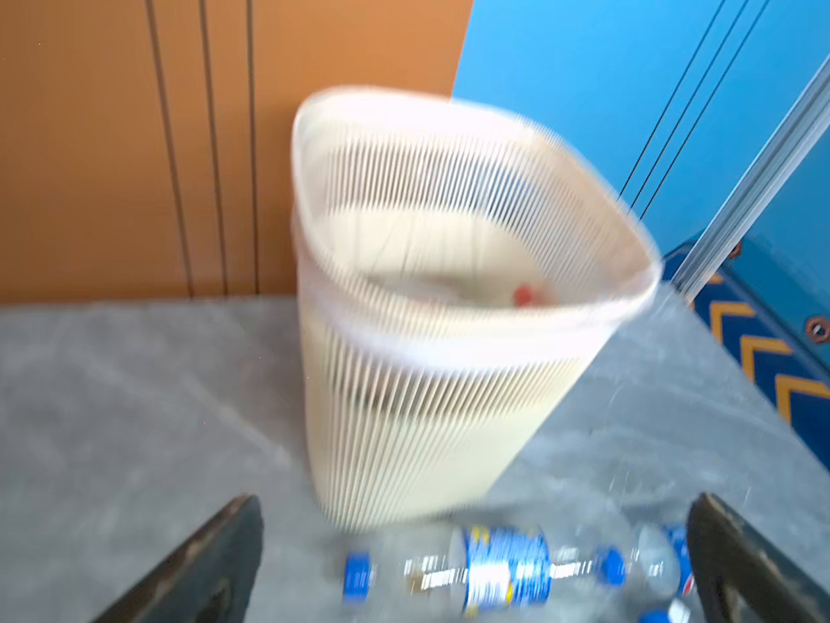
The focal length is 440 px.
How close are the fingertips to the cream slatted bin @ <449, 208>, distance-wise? About 393 millimeters
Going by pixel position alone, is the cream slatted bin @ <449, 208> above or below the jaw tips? Above
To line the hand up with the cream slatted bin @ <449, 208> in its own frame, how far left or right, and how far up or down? Left by 23 millimeters; down by 70 millimeters
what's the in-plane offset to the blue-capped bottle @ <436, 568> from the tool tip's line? Left by 33 millimeters; down by 323 millimeters
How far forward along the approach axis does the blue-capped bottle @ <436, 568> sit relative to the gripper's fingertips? About 187 millimeters
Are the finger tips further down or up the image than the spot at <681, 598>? Up
